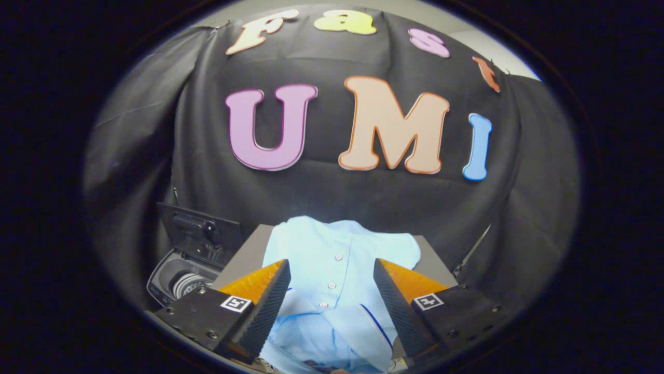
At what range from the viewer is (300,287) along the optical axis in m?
0.17

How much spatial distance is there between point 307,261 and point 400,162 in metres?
0.38

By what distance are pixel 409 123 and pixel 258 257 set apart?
1.615ft

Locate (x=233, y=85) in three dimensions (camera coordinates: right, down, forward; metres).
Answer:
(-0.323, -0.387, 0.348)

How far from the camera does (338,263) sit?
209mm

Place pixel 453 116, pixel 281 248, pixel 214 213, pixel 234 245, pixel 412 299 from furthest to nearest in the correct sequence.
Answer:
pixel 214 213 → pixel 453 116 → pixel 234 245 → pixel 281 248 → pixel 412 299

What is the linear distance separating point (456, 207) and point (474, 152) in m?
0.24

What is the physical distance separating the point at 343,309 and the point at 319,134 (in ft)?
1.41

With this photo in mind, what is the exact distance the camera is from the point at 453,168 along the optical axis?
449mm

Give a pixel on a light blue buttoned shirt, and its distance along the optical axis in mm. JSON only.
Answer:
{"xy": [337, 270], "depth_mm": 198}

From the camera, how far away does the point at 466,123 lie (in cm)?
38.6

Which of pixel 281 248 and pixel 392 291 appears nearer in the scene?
pixel 392 291

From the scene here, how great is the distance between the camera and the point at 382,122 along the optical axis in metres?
0.40

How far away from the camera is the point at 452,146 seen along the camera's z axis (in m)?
0.42

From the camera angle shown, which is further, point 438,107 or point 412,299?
point 438,107

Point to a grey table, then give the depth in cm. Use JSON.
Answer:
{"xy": [249, 254], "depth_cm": 23.0}

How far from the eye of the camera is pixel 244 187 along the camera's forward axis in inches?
19.36

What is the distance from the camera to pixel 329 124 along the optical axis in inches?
16.10

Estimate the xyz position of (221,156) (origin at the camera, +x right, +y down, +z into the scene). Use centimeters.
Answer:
(-37.5, -13.9, 45.0)

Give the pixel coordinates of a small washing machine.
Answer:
(181, 280)
